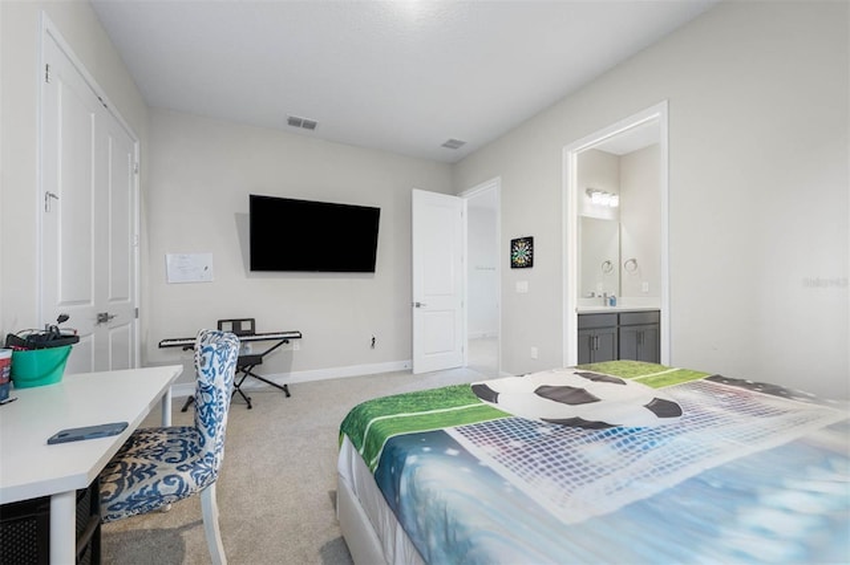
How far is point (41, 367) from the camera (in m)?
1.26
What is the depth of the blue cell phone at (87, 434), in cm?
86.0
